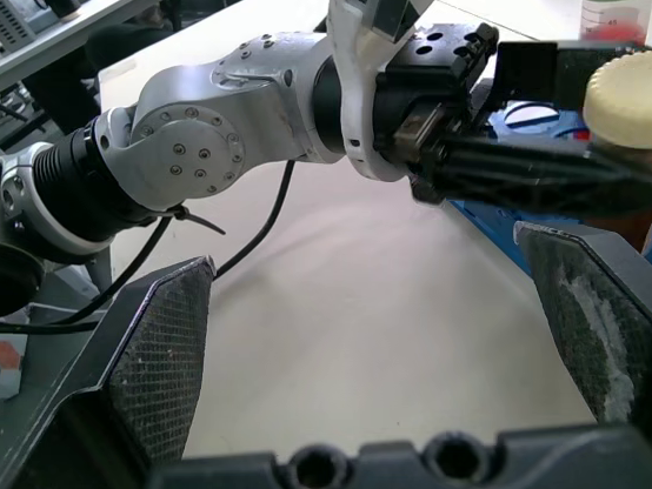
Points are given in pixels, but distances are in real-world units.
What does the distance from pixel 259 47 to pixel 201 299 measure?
152mm

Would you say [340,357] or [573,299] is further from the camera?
[340,357]

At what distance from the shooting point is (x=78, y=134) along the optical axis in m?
0.23

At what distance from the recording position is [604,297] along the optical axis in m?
0.07

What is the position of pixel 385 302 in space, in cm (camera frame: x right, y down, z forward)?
(3.3, 3.2, 25.9)

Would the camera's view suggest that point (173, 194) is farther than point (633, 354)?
Yes

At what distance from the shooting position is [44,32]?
105.6cm

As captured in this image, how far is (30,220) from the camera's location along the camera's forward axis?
0.23 m

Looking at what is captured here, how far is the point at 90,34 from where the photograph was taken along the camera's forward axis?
1.04 meters

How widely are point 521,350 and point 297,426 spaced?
11.3 centimetres

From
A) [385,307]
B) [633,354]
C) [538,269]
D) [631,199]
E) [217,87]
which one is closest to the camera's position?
[633,354]

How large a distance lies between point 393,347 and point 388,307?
25mm

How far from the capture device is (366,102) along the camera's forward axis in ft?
0.56

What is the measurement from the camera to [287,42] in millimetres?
204

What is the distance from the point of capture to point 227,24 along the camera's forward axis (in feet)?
2.13

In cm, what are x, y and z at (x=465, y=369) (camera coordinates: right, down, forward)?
(6.6, 6.0, 22.1)

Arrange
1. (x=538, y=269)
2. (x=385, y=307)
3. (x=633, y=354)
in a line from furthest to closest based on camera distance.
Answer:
1. (x=385, y=307)
2. (x=538, y=269)
3. (x=633, y=354)

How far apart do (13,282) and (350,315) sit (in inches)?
6.92

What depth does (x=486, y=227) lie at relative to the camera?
258mm

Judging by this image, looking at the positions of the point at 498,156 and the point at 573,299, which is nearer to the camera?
the point at 573,299

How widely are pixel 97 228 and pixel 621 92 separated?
0.770 ft

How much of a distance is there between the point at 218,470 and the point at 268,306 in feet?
0.76

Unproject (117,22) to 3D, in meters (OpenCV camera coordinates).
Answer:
(-0.483, -0.513, 1.062)
